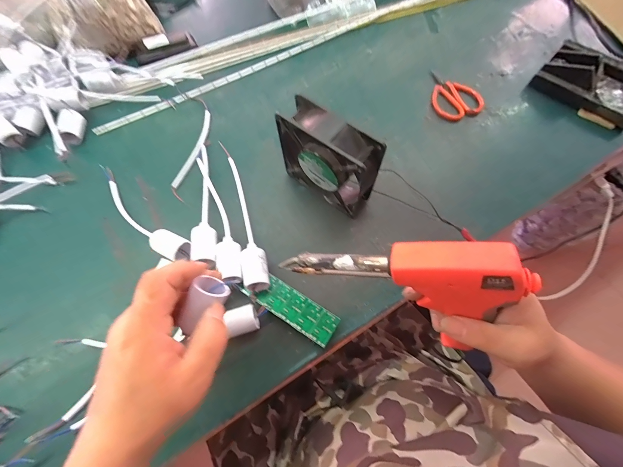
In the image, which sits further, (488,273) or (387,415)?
(387,415)

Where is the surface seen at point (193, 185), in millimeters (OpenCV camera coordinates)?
(-168, -69, 390)

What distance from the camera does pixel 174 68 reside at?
491mm

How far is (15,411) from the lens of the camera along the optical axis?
281mm

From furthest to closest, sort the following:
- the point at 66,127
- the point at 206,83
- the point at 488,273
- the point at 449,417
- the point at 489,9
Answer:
the point at 489,9
the point at 206,83
the point at 66,127
the point at 449,417
the point at 488,273

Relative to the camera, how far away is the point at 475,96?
44.9 centimetres

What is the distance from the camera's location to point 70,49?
0.437 metres

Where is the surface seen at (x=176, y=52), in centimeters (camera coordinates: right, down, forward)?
(-24.6, -32.9, 49.4)

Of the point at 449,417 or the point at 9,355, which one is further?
the point at 9,355

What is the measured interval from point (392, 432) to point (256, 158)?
1.243ft

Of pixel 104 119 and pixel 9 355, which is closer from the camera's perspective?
pixel 9 355

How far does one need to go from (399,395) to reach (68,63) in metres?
0.680

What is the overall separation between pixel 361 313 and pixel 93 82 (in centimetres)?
54.4

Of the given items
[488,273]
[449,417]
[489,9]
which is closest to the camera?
[488,273]

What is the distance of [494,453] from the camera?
0.636 feet

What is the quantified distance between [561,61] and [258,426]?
2.381ft

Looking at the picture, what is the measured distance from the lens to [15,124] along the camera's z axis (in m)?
0.405

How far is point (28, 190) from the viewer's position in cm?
38.4

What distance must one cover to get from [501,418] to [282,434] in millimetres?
303

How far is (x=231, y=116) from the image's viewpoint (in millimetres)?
450

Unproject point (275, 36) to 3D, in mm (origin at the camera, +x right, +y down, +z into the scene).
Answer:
(-69, -375, 518)

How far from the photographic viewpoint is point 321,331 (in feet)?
0.987

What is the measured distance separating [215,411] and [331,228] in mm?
248
